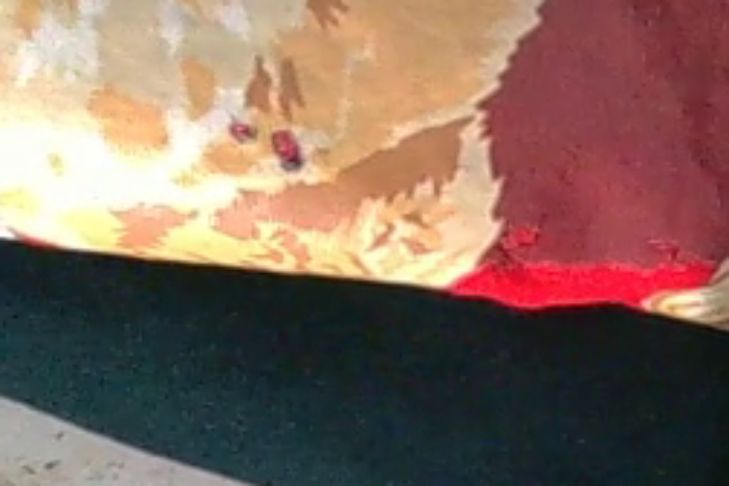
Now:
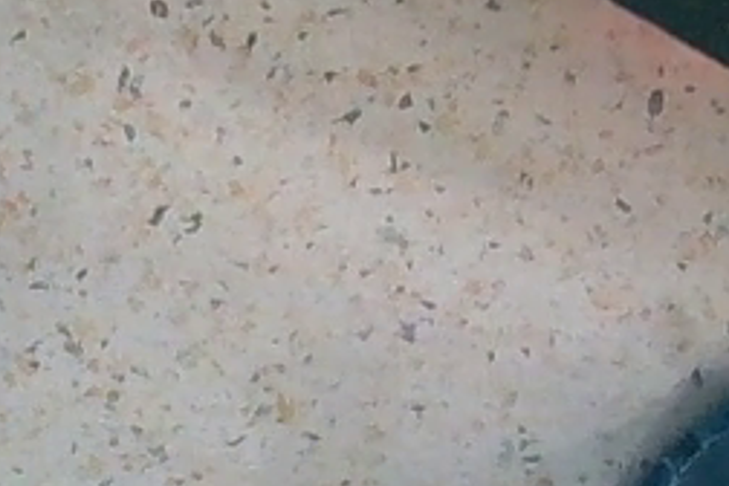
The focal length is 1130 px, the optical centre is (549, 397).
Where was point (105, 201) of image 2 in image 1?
out of view
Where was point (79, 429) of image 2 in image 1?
out of view
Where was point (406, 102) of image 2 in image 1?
out of view
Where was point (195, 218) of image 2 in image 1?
out of view
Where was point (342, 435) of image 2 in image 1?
out of view
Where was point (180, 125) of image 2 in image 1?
out of view
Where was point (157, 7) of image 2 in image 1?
out of view
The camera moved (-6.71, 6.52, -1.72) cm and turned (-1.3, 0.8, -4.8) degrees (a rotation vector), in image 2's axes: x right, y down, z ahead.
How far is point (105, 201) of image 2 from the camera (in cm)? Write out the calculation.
Same point in image 1: out of view, so can't triangulate
Depth ~ 21.2 cm
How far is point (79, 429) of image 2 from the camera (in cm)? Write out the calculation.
Same point in image 1: out of view, so can't triangulate
Depth ~ 21.1 cm
